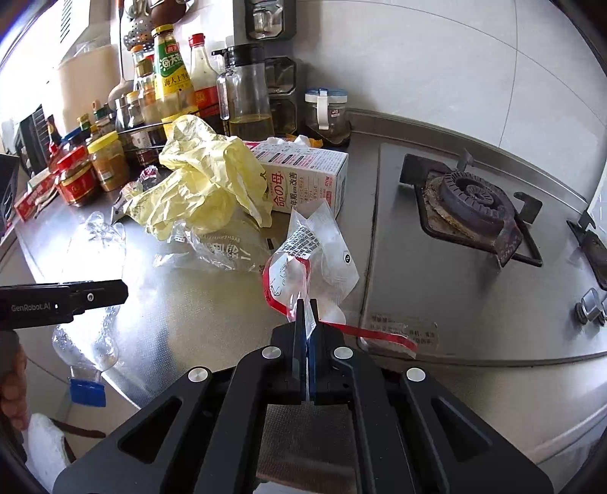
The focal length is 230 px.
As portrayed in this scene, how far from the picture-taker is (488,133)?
0.374 meters

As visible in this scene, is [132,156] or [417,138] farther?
[417,138]

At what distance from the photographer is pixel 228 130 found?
35.5 centimetres

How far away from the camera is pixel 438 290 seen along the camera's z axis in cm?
16.8

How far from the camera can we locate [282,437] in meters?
0.106

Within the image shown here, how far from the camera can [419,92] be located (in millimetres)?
383

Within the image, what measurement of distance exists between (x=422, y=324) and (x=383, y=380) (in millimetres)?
107

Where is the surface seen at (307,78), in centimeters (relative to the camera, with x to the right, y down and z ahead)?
(1.1, -39.5, 43.3)

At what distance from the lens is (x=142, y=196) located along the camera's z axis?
0.167 meters

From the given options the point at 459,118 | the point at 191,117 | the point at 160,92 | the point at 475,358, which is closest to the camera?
the point at 475,358

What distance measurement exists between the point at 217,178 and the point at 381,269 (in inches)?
5.71

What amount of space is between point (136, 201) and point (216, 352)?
14.5 cm

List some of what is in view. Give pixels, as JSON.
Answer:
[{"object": "clear printed bag", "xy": [213, 251]}]

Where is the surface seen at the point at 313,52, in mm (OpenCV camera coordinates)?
(22, -440, 384)

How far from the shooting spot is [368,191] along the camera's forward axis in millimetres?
292

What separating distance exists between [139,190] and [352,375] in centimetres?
28.6

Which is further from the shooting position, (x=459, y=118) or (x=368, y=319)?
(x=459, y=118)

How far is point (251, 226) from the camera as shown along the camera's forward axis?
20.0cm
